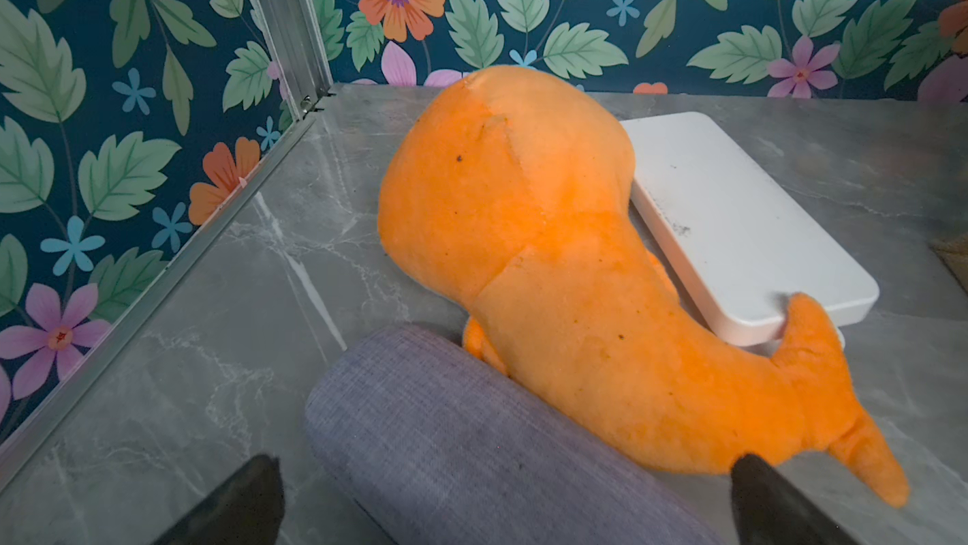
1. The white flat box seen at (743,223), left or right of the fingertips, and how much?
0.104 m right.
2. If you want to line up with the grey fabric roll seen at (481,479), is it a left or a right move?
Left.
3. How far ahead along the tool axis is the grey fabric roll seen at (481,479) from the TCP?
0.033 m.
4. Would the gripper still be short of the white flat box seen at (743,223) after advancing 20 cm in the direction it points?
No.
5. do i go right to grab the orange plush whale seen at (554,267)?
Yes.
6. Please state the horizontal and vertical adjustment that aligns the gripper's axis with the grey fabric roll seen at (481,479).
0.010 m left / 0.048 m down.
